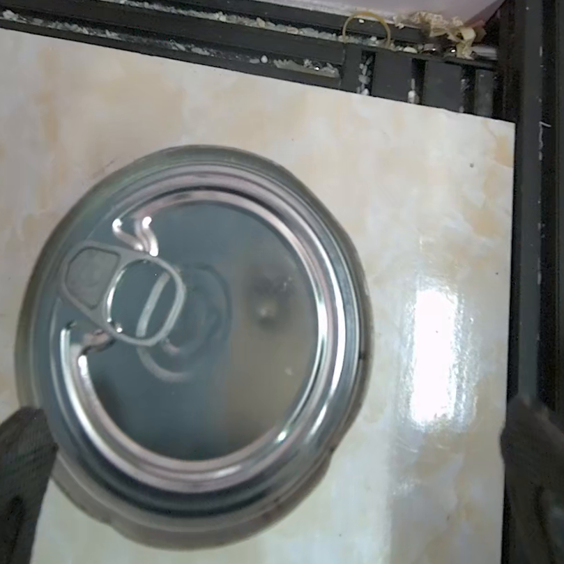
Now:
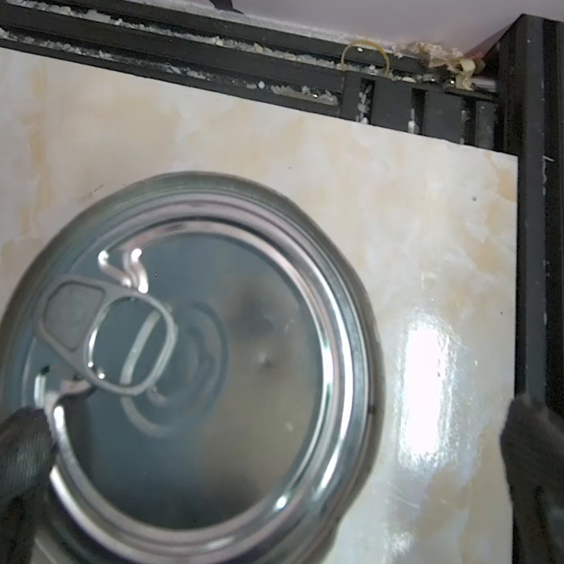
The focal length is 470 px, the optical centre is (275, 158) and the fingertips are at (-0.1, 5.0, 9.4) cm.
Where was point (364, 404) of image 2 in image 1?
[356, 351]
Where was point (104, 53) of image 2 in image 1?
[110, 32]
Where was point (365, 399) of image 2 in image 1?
[356, 346]
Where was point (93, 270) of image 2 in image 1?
[108, 237]
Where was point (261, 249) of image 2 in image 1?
[262, 215]
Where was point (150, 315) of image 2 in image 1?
[161, 275]
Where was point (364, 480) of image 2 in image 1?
[355, 416]
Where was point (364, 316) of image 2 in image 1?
[355, 274]
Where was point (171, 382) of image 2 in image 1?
[181, 334]
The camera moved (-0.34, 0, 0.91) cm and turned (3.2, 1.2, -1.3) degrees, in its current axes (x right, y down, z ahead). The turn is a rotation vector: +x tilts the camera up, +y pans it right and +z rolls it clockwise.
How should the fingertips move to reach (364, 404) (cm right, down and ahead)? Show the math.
Match in image 1: (356, 351)
Lens distortion: small
With the camera's turn undone = (356, 351) rotated by (-3.2, -1.2, 1.3) degrees = (343, 383)
Shift in x = 343 − 364 = -21 px
Pixels from centre = 343 − 275 = 68 px
Depth = (focal length × move right − pixels from centre × move ahead) ÷ shift = (470 × (-0.34) − 68 × 0.91) ÷ (-21) = (-159.8 − 61.88) ÷ (-21) = -221.68 ÷ (-21) = 10.6 cm
Right of the camera ≈ 2.0 cm
Down from the camera ≈ 5.2 cm
Offset = (right, down, depth) − fingertips = (2.0, 5.2, 10.6) − (-0.1, 5.0, 9.4) = (2.1, 0.2, 1.2) cm
Would closing now pinch that exact spot? maybe
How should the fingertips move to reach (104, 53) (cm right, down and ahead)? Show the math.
Match in image 1: (110, 32)
Lens distortion: small
With the camera's turn undone = (110, 32) rotated by (-3.2, -1.2, 1.3) degrees = (104, 55)
Shift in y = 55 − 53 = 2 px, too small to triangulate
Depth by eye ≈ 27.9 cm
Right of the camera ≈ -10.1 cm
Down from the camera ≈ -5.8 cm
Offset = (right, down, depth) − fingertips = (-10.1, -5.8, 27.9) − (-0.1, 5.0, 9.4) = (-10.0, -10.8, 18.5) cm
Would closing now pinch that exact spot? no
